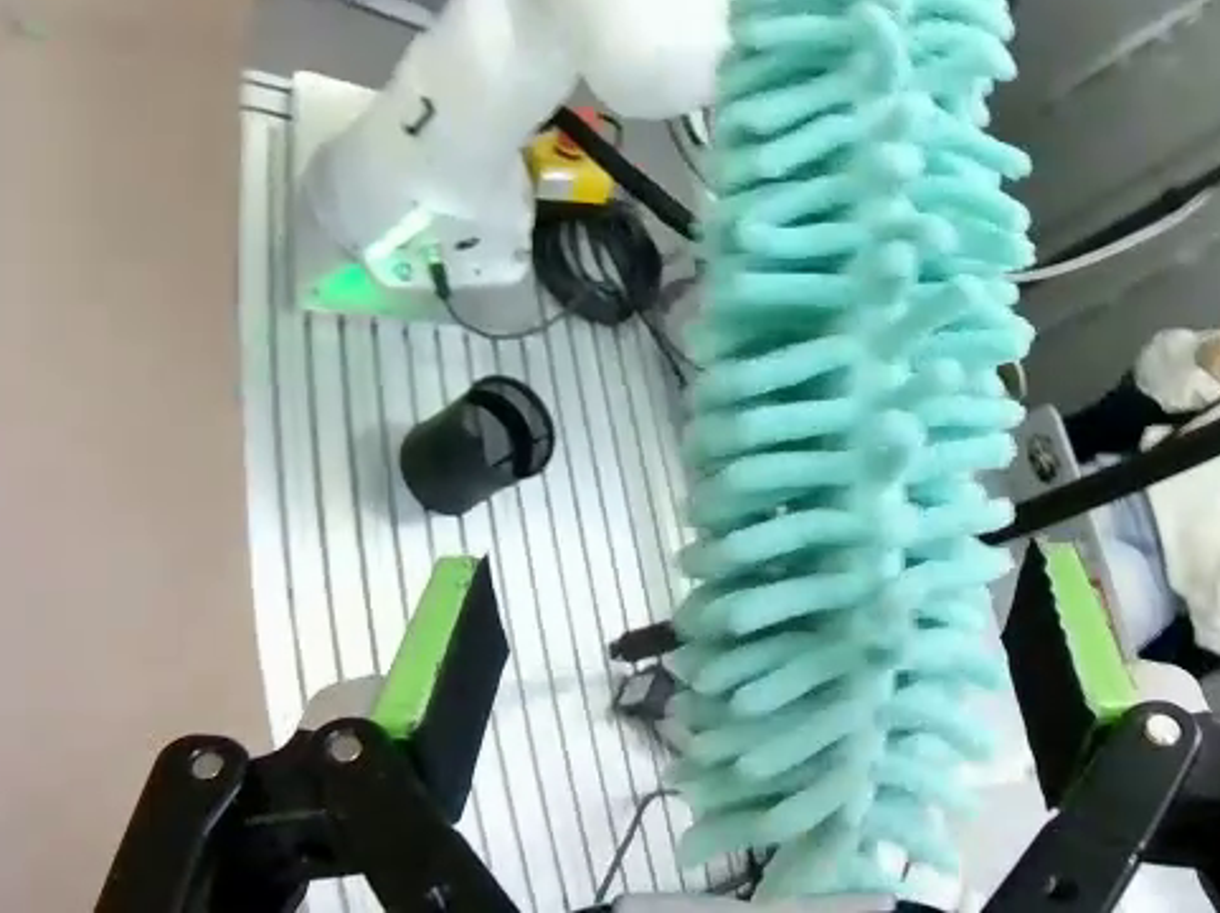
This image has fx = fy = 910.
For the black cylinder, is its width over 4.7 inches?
no
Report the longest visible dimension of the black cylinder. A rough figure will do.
about 4 inches
